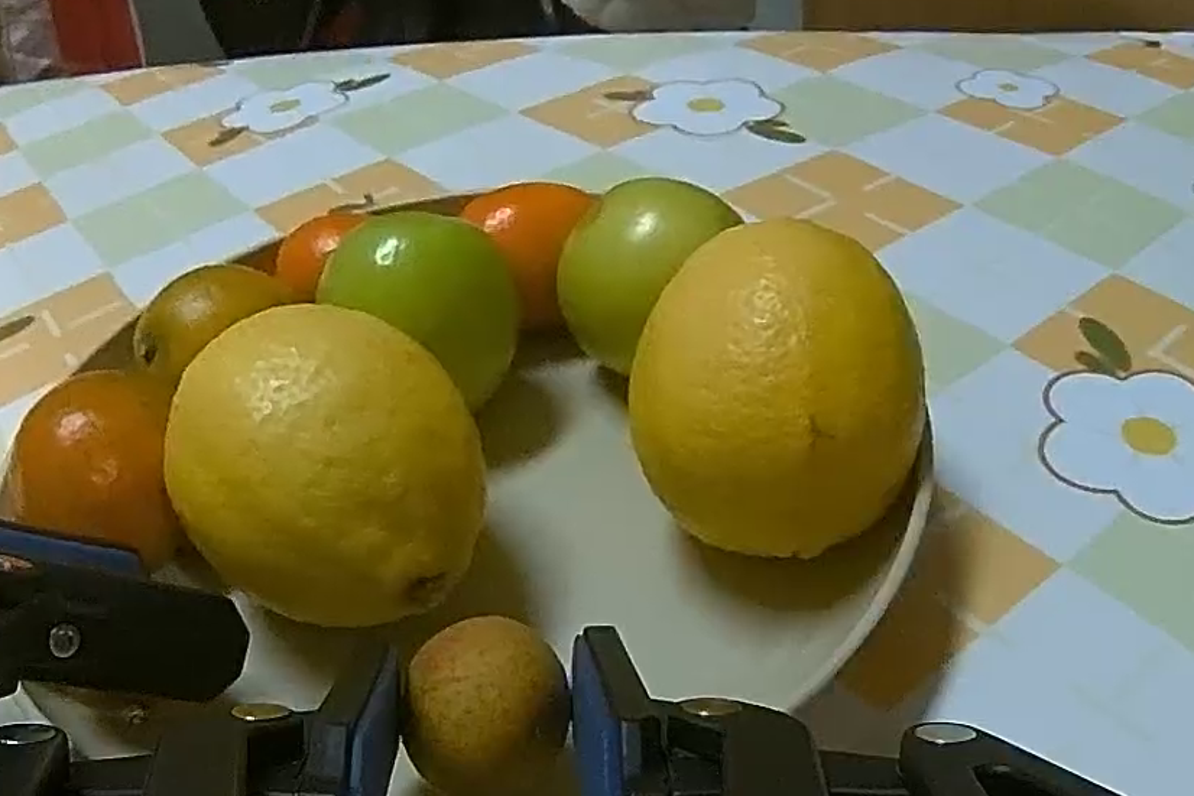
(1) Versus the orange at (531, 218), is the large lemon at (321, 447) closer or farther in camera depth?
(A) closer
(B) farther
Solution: (A) closer
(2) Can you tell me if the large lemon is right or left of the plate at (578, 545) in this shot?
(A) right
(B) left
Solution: (B) left
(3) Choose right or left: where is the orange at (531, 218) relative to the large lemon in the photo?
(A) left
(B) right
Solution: (B) right
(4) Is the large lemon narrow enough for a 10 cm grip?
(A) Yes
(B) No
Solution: (A) Yes
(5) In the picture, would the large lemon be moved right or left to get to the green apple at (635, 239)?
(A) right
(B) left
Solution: (A) right
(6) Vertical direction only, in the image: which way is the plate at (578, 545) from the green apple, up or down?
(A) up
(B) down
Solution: (B) down
